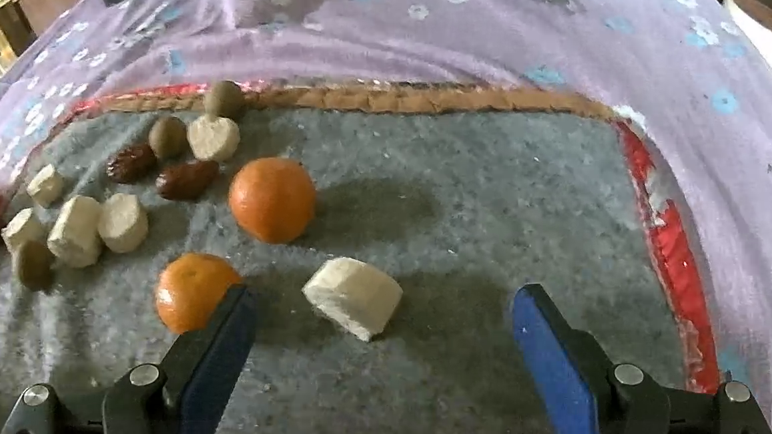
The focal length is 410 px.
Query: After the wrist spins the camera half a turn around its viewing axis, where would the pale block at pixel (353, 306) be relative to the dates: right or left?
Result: left
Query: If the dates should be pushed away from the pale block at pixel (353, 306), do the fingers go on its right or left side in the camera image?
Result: right
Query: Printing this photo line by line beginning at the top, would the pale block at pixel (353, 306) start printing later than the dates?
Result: yes
